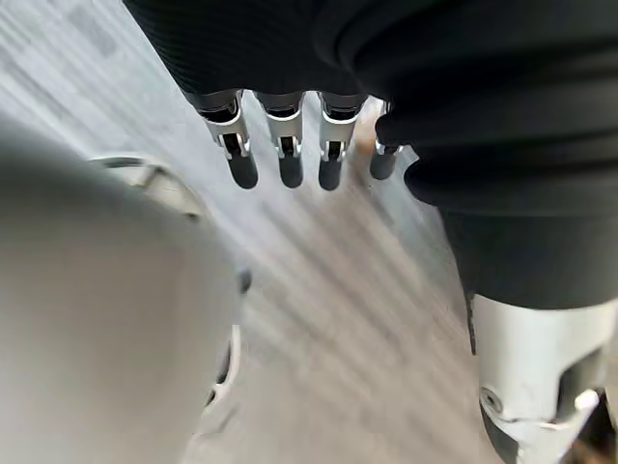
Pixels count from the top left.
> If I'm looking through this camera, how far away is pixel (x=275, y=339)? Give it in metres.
0.610 metres
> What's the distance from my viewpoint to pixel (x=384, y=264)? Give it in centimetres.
68.2 centimetres
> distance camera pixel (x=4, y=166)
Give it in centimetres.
12.9 centimetres
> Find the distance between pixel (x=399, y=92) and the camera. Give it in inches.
2.5 inches
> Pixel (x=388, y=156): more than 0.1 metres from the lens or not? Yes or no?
Yes
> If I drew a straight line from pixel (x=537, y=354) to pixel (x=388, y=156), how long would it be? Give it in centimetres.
11.0 centimetres
